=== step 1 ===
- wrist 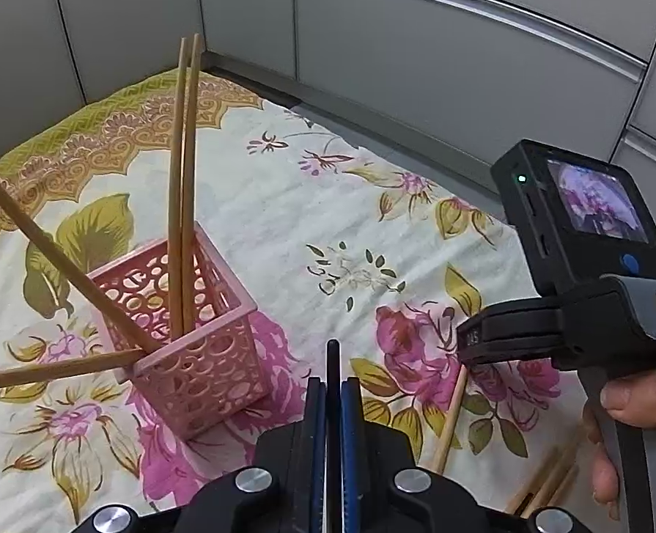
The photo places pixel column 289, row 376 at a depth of 301mm.
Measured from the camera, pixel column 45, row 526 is 217mm away.
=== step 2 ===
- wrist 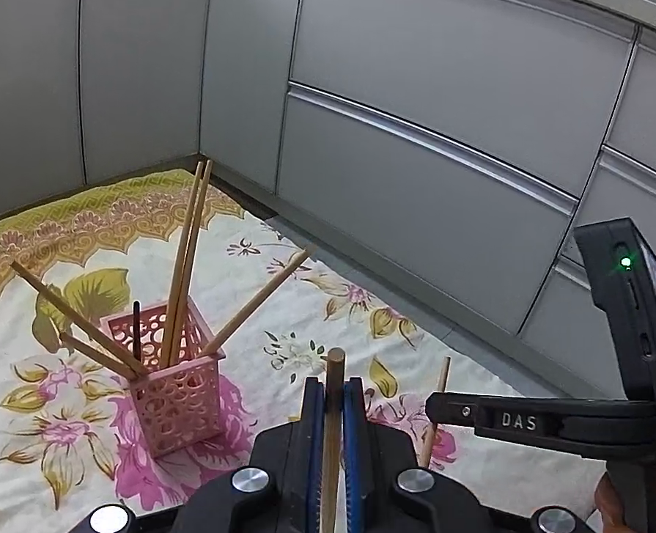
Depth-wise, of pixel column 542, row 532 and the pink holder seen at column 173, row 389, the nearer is pixel column 542, row 532.
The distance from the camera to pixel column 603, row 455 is 137mm.
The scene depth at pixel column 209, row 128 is 1347mm.
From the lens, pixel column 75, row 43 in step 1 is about 892mm away.
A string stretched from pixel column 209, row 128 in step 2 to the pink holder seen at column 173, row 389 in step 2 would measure 1196mm.
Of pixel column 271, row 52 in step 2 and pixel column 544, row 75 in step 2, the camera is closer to pixel column 544, row 75 in step 2.
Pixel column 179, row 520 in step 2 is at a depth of 67mm.
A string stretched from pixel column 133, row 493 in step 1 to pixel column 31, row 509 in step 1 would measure 82mm.
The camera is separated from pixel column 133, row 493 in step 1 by 242mm.
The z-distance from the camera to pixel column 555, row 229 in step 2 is 744mm.
